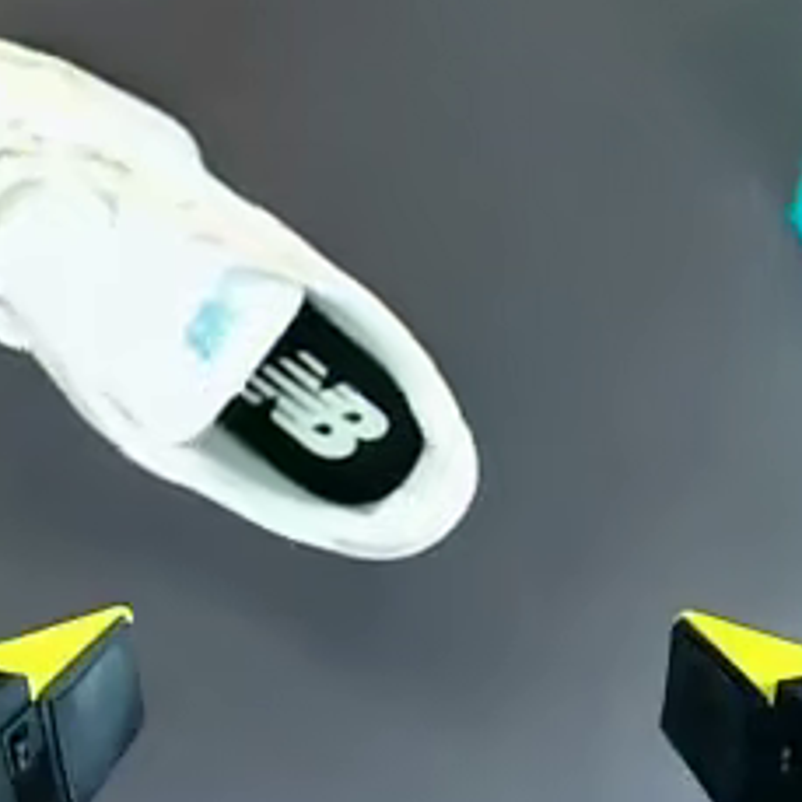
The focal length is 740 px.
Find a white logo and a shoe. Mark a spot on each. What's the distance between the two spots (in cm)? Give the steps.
White logo: at (313, 408), depth: about 28.3 cm
Shoe: at (50, 197), depth: about 20.9 cm
Difference across the image: about 10.3 cm
Depth difference = 28.3 - 20.9 = 7.4 cm
Straight-line distance = sqrt(difference across the image^2 + depth difference^2) = sqrt(10.3^2 + 7.4^2) = 12.7 cm
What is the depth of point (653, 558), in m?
0.379
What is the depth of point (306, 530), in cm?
23.7
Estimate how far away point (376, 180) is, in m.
0.323
